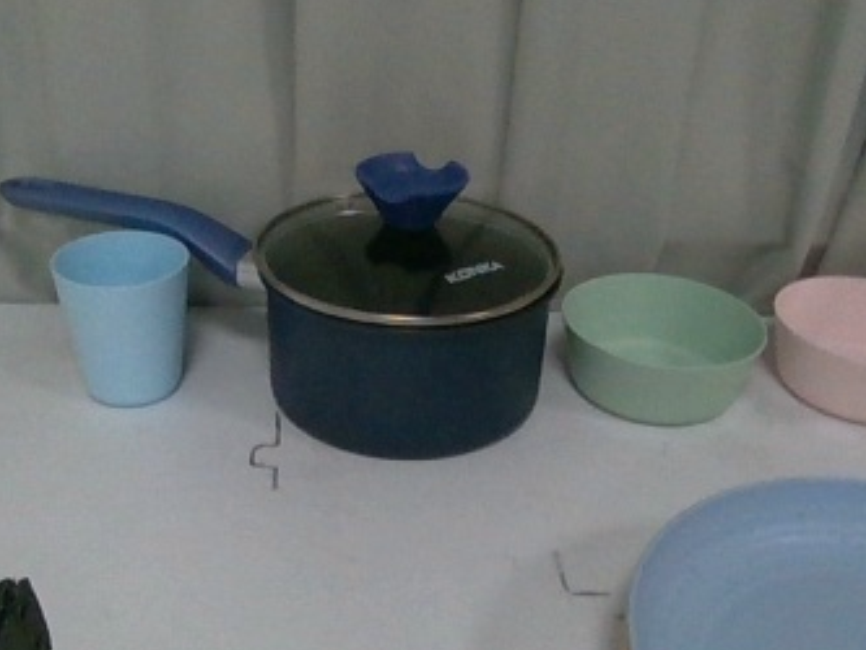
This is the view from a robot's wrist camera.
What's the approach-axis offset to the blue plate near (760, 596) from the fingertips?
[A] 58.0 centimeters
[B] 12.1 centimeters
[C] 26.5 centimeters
[C] 26.5 centimeters
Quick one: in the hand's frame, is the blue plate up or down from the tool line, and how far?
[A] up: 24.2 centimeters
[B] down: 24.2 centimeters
[B] down: 24.2 centimeters
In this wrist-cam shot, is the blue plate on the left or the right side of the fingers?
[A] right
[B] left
[A] right
